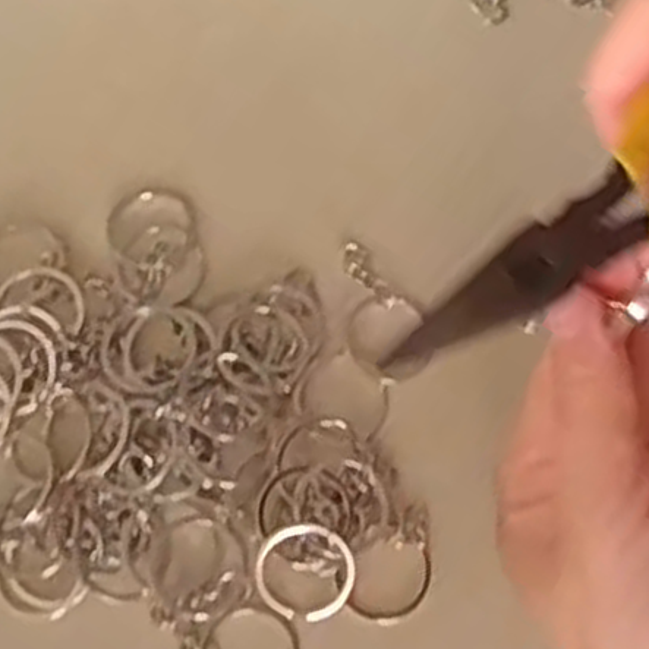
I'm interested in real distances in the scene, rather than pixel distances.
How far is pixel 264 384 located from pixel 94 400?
44 millimetres

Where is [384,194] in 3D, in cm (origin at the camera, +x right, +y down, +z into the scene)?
(1.7, -3.7, 32.8)

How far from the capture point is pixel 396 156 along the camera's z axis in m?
0.33

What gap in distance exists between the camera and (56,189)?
1.092ft

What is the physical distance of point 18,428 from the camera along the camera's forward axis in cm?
30.7

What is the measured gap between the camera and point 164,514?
0.986 feet

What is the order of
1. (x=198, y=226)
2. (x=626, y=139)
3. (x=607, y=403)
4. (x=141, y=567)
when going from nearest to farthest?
(x=626, y=139) < (x=607, y=403) < (x=141, y=567) < (x=198, y=226)

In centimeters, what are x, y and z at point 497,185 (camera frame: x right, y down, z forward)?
(4.8, -3.9, 32.4)

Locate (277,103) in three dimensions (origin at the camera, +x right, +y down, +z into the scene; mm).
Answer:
(-14, -64, 335)

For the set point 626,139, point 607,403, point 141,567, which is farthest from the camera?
point 141,567

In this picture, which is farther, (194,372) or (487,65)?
(487,65)

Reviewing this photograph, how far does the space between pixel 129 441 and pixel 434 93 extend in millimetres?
131

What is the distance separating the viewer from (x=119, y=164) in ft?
1.09

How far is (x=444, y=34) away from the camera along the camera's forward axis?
341 mm

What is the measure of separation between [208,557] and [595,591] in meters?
0.11

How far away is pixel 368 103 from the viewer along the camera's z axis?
33.4 cm

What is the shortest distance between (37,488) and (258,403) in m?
0.06

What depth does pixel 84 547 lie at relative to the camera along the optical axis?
0.29 m

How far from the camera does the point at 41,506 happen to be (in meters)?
0.30

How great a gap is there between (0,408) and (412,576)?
0.12 metres

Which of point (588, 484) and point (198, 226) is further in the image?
point (198, 226)

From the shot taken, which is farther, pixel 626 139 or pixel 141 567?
pixel 141 567

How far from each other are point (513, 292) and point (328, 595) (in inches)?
4.75
